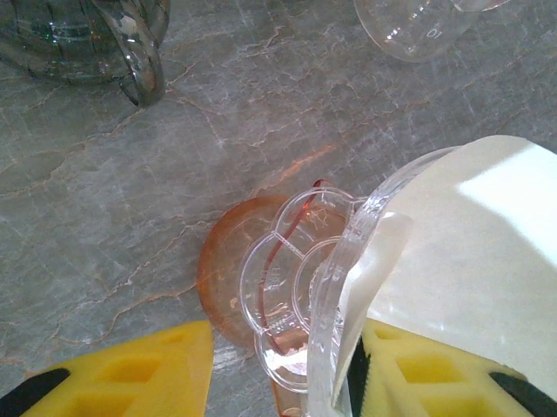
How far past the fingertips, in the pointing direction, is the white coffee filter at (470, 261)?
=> 3.0 cm
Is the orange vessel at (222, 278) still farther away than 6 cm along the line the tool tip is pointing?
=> yes
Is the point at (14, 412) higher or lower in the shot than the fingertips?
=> lower
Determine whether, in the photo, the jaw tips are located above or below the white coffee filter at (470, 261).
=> below
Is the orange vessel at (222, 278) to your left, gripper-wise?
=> yes
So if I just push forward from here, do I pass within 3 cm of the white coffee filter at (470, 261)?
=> no
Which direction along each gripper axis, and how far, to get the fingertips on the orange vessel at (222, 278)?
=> left 3.8 cm / down 7.1 cm / forward 11.9 cm
